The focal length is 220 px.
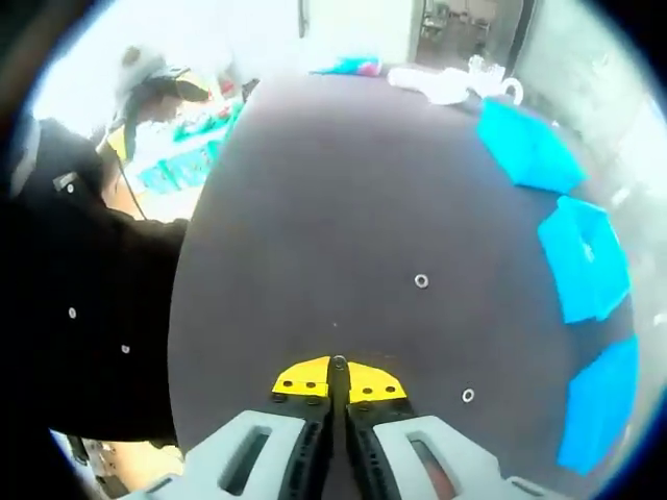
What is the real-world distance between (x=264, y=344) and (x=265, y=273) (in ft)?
0.163

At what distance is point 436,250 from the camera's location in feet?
0.518

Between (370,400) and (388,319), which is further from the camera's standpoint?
(388,319)

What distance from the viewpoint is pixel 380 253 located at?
0.513 feet

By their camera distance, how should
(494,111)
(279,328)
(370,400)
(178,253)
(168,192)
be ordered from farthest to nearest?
(168,192) → (178,253) → (494,111) → (279,328) → (370,400)

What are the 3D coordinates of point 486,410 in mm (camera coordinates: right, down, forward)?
(102, 111, 105)

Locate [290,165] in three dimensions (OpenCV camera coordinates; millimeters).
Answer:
(-52, -89, 195)

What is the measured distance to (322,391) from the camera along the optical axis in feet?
0.248

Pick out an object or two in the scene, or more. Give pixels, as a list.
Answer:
- small nut [337,361]

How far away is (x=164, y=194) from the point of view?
1.106 metres

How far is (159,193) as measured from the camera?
108.1 cm

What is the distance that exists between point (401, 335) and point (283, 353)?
0.250 feet

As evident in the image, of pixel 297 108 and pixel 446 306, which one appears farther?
pixel 297 108

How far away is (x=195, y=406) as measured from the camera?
0.105 metres

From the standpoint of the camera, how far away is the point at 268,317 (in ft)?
0.449

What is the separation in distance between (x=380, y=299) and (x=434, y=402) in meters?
0.081

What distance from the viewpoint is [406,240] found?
0.161 metres

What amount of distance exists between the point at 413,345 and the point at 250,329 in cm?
10.7
